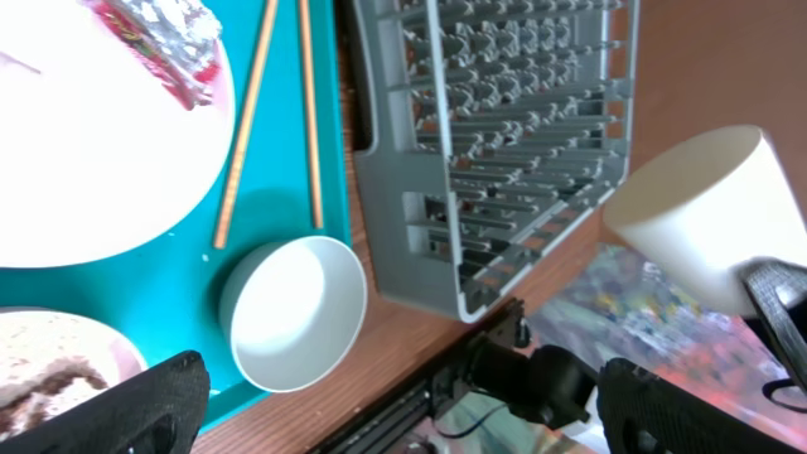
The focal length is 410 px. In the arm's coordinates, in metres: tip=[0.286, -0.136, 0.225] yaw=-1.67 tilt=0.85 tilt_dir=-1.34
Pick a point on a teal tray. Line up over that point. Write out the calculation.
Teal tray: pixel (146, 290)
Where the gripper would land: (130, 229)
Error right in the image ≈ 0.007 m
Error up in the image ≈ -0.043 m
Image right, in the arm's axes = (cos(yaw), sin(yaw)) = (cos(-1.67), sin(-1.67)) = (-0.099, -0.995)
Image up, in the arm's axes = (-sin(yaw), cos(yaw)) = (0.995, -0.099)
Move = error right · image right + error up · image up = 0.007 · (-0.099, -0.995) + (-0.043) · (0.995, -0.099) = (-0.043, -0.003) m
Goal = tip + move = (0.286, -0.136) + (-0.043, -0.003) = (0.243, -0.139) m
Length of the move = √((-0.043)² + (-0.003)²) = 0.043 m
Lined up before moving (within 0.02 m)? 0.043 ≥ 0.02, so no
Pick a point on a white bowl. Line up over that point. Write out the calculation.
White bowl: pixel (293, 307)
Where the gripper would land: (130, 229)
Error right in the image ≈ 0.114 m
Error up in the image ≈ -0.086 m
Image right, in the arm's axes = (cos(yaw), sin(yaw)) = (cos(-1.67), sin(-1.67)) = (-0.099, -0.995)
Image up, in the arm's axes = (-sin(yaw), cos(yaw)) = (0.995, -0.099)
Move = error right · image right + error up · image up = 0.114 · (-0.099, -0.995) + (-0.086) · (0.995, -0.099) = (-0.097, -0.105) m
Goal = tip + move = (0.286, -0.136) + (-0.097, -0.105) = (0.189, -0.241) m
Length of the move = √((-0.097)² + (-0.105)²) = 0.143 m
Lined up before moving (within 0.02 m)? 0.143 ≥ 0.02, so no
